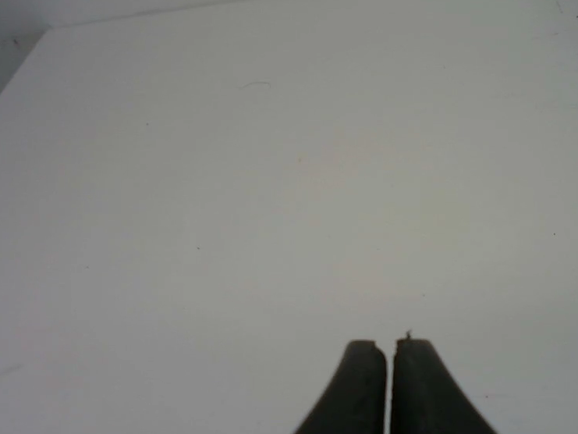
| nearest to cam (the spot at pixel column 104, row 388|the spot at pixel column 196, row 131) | the spot at pixel column 104, row 388 |
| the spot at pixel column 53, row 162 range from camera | 45.4 centimeters |
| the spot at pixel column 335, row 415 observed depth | 8.9 centimeters |
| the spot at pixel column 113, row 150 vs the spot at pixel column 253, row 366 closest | the spot at pixel column 253, row 366 |
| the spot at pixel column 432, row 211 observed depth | 34.7 centimeters |
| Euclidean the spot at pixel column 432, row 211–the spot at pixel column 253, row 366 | 11.8 centimeters |
